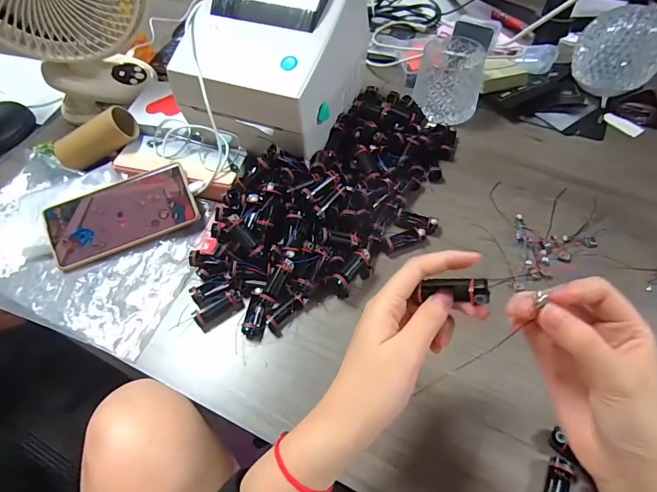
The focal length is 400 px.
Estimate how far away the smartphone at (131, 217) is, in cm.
45.6
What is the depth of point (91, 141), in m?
0.483
